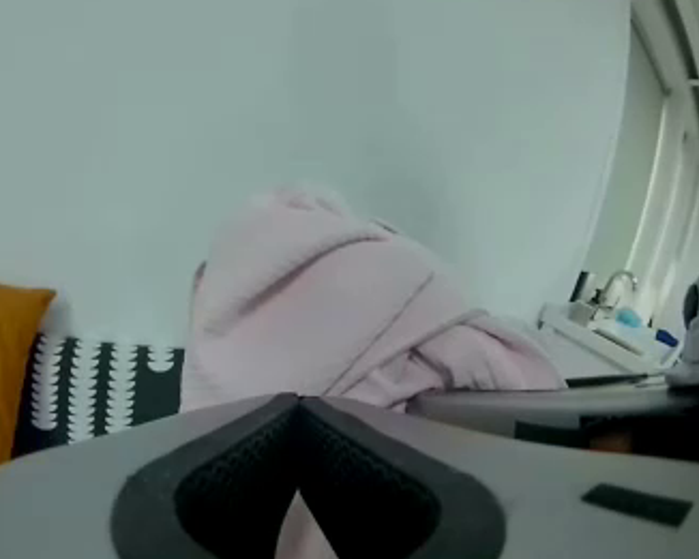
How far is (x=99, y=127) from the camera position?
36.9cm

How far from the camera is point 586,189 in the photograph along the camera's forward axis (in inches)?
45.05

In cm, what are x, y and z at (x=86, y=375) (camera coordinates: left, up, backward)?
(43.4, -17.9, -43.7)

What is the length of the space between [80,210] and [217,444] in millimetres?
531

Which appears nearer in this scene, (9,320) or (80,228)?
(9,320)

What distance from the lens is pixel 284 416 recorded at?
99 mm

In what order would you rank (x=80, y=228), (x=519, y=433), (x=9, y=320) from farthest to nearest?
1. (x=80, y=228)
2. (x=9, y=320)
3. (x=519, y=433)

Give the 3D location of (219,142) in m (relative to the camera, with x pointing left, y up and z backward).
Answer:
(0.209, 0.225, -0.471)

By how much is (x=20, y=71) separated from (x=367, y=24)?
24.21 inches

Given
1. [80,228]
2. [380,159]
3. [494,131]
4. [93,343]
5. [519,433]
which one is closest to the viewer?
[519,433]

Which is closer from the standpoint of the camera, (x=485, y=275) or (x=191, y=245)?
(x=191, y=245)

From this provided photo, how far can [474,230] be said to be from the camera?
0.844m

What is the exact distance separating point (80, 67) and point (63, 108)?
0.229 ft

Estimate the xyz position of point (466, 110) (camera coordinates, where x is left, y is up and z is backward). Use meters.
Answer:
(-0.288, 0.390, -0.699)

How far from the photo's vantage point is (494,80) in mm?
715

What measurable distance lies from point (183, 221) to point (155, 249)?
2.73 inches

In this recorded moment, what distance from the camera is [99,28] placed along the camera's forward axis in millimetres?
310

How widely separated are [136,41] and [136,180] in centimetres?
22.6

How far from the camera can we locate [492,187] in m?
0.826

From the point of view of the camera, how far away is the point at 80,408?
0.432 m

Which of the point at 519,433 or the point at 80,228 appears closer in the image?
the point at 519,433

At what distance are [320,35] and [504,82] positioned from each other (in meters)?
0.532

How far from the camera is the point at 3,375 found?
29.4 cm
